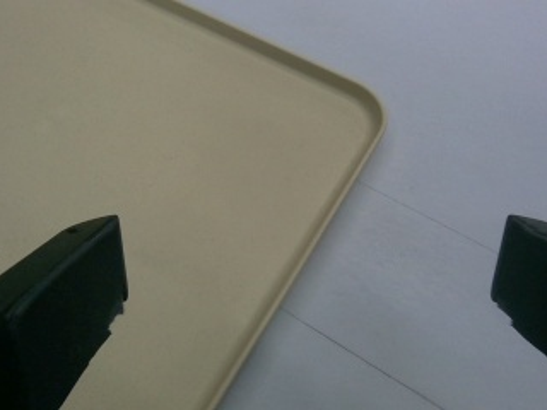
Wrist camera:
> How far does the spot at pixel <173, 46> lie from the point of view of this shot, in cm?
27.5cm
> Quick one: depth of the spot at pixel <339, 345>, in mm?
184mm
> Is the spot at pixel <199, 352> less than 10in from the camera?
yes
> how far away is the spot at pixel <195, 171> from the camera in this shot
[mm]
228mm
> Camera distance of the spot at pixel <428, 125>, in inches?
9.8in
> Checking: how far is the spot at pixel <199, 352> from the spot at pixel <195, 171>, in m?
0.105m
